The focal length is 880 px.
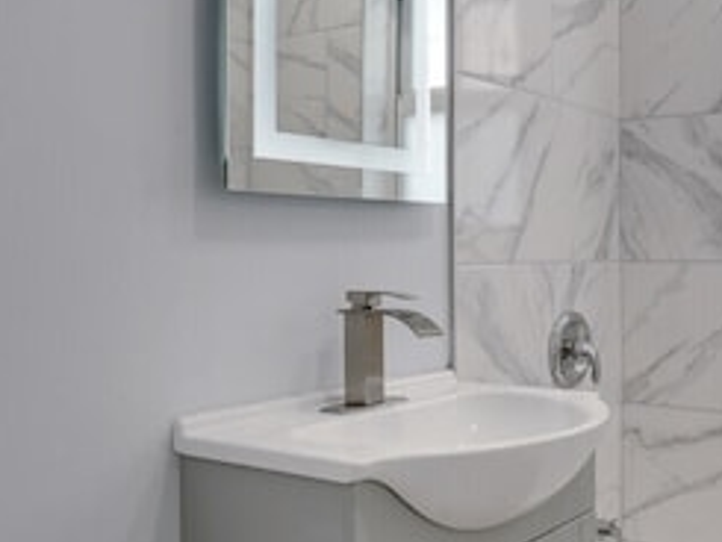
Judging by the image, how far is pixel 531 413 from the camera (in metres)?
1.51

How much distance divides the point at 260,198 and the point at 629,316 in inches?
51.6

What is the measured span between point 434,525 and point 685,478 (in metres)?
1.32

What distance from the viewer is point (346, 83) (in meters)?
1.58

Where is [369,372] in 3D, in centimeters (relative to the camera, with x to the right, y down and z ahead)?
(2, 17, 151)

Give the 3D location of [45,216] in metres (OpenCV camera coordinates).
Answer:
(-0.38, -0.07, 1.21)

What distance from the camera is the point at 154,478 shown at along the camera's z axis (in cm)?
132

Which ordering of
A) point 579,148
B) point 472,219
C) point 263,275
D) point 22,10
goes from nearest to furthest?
point 22,10 → point 263,275 → point 472,219 → point 579,148

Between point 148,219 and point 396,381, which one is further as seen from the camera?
point 396,381

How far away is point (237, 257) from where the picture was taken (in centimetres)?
144

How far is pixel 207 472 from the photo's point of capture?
51.5 inches

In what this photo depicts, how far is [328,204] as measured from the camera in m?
1.59

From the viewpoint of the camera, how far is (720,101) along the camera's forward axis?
87.2 inches

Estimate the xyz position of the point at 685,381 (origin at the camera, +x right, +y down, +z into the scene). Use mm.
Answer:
(883, 302, 2277)

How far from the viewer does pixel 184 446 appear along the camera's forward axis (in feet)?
4.34

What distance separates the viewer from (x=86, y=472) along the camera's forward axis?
125 cm

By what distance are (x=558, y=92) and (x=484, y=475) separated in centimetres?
129

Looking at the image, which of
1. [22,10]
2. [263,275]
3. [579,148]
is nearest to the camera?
[22,10]

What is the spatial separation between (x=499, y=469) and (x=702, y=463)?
1345 mm

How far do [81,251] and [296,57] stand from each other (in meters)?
0.48

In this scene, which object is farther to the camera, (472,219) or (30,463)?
(472,219)

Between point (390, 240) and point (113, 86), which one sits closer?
point (113, 86)

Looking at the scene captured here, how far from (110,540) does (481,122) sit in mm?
1101
